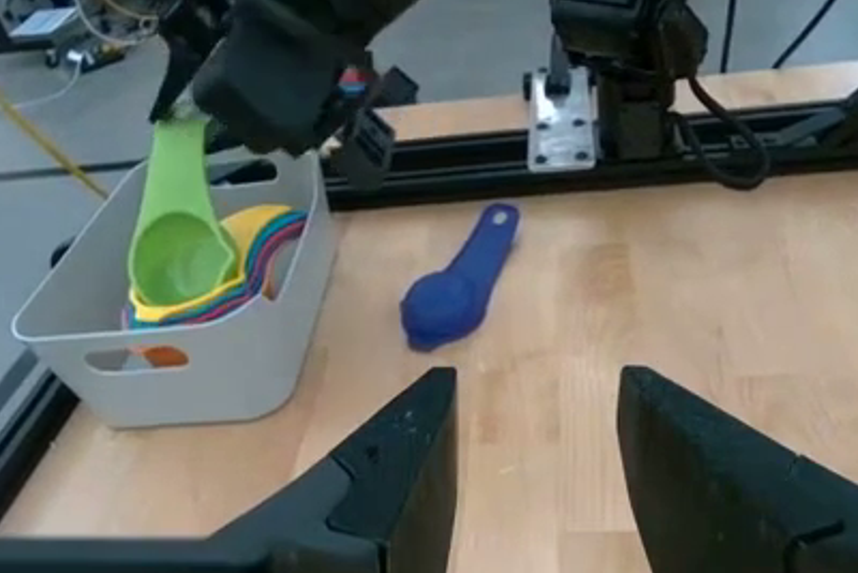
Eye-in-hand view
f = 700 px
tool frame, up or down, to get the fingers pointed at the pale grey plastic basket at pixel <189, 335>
down
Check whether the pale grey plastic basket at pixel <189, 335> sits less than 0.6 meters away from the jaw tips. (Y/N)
Y
